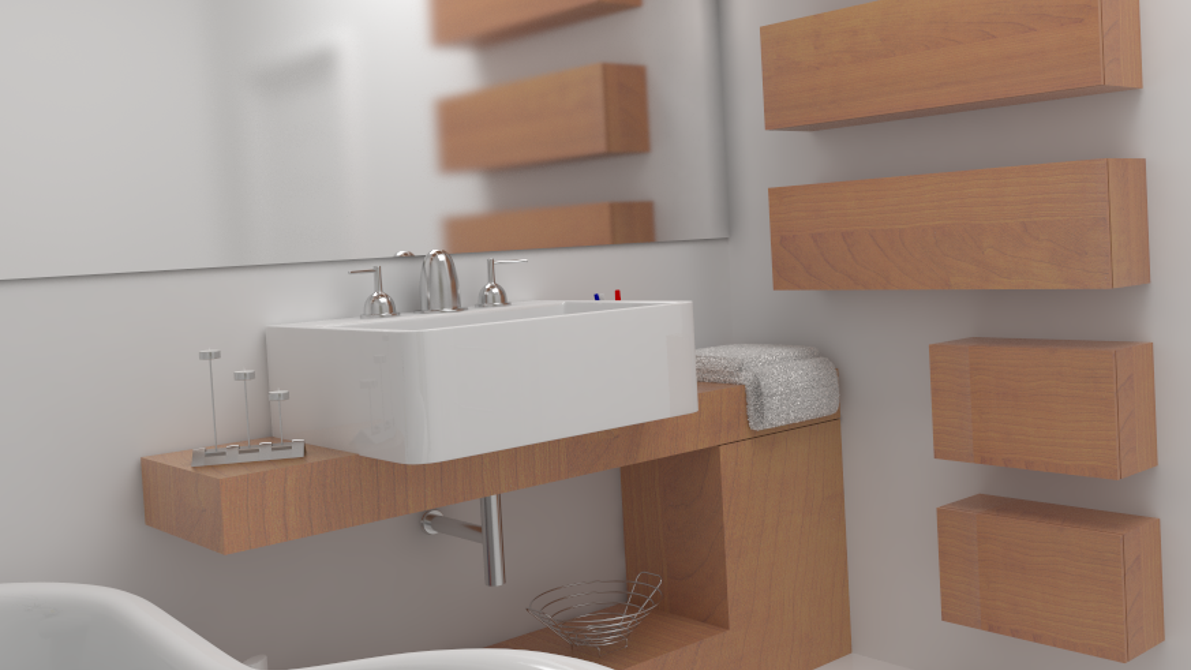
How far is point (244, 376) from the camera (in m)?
2.066
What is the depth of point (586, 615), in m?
2.574
